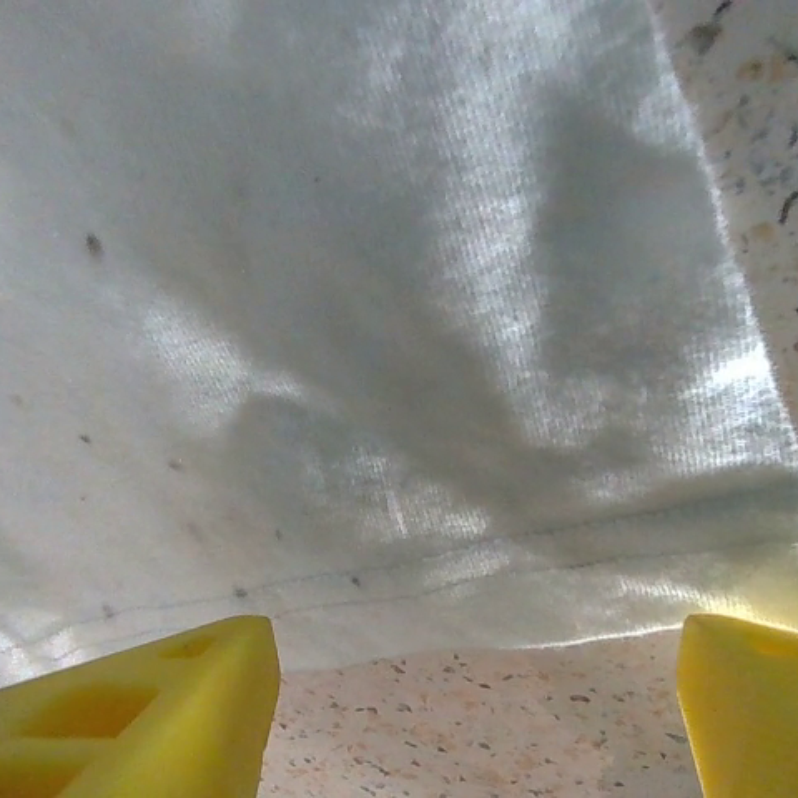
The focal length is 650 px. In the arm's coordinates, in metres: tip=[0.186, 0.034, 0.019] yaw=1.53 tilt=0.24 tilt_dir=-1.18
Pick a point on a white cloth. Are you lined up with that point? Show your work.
White cloth: pixel (343, 320)
Where the gripper would land: (491, 585)
Offset right in the picture ~ -0.020 m
Offset up in the picture ~ 0.044 m
Picture right, in the arm's axes = (cos(yaw), sin(yaw)) = (cos(1.53), sin(1.53)) = (0.041, 0.999)
Picture up, in the arm's axes = (-sin(yaw), cos(yaw)) = (-0.999, 0.041)
Move = offset right * picture right + offset up * picture up = -0.020 * (0.041, 0.999) + 0.044 * (-0.999, 0.041) = (-0.045, -0.018) m
Target = tip + move = (0.186, 0.034) + (-0.045, -0.018) = (0.141, 0.016) m
Length of the move = sqrt((-0.045)**2 + (-0.018)**2) = 0.048 m
Lined up (within 0.02 m)? 0.048 >= 0.02, so no
